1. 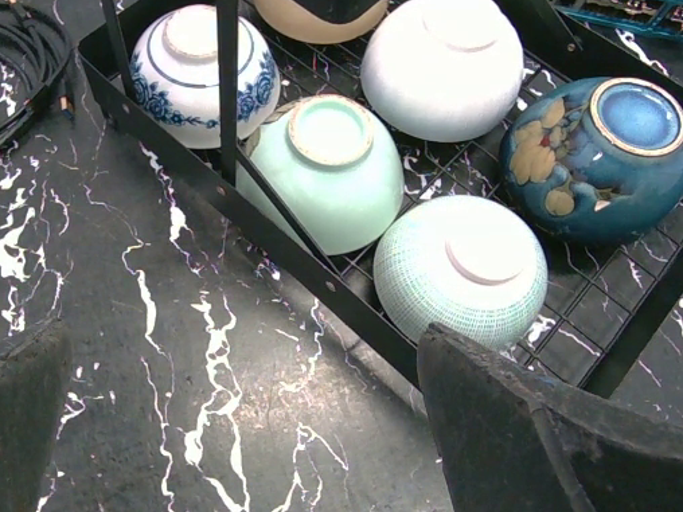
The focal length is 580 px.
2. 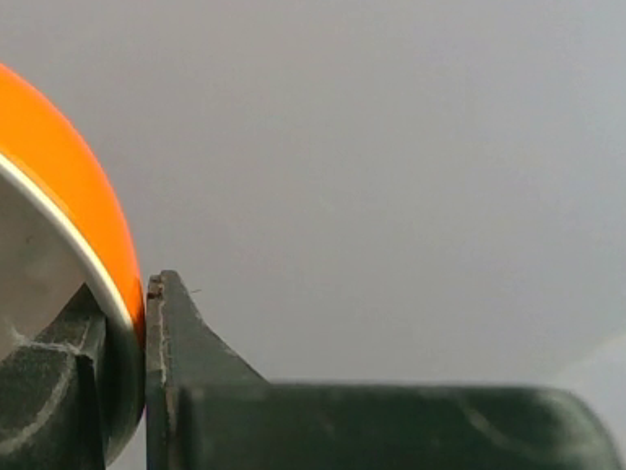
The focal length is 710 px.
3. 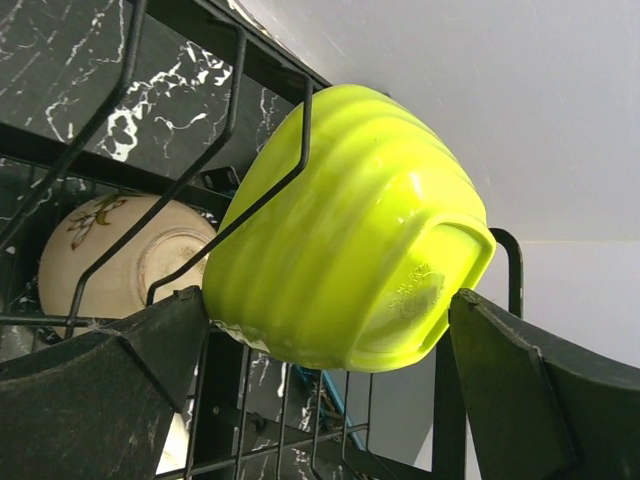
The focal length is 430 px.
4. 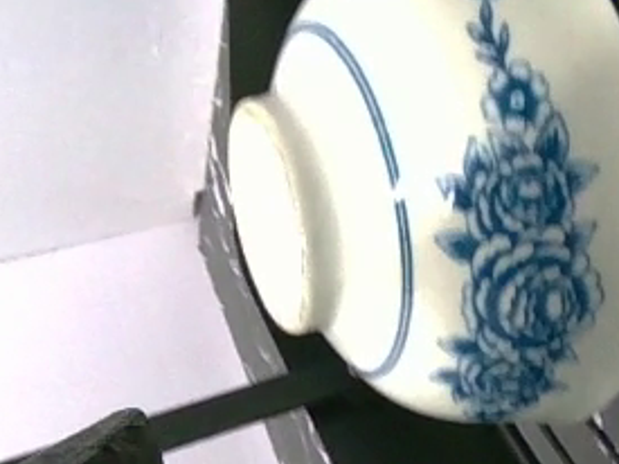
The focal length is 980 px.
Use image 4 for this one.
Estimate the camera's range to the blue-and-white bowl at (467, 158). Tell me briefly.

163 mm or so.

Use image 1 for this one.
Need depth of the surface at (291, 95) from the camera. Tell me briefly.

I'd say 482 mm.

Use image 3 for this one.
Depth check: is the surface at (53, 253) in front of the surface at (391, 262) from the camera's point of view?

No

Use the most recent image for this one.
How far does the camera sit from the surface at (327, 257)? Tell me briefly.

It's about 184 mm away.

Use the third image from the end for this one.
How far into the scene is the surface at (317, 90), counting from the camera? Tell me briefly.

Around 557 mm.

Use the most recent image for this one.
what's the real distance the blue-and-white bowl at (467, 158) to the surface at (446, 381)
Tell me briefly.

About 42 mm apart.

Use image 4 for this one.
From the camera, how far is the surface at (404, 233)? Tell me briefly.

169 mm, roughly.

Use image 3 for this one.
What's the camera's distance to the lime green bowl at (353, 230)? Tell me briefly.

113 mm, roughly.

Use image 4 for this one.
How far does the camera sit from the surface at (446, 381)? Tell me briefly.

Depth: 177 mm.

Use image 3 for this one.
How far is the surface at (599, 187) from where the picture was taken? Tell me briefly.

Looks like 570 mm.

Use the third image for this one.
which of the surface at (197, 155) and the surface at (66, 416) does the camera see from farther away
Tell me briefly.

The surface at (197, 155) is further.

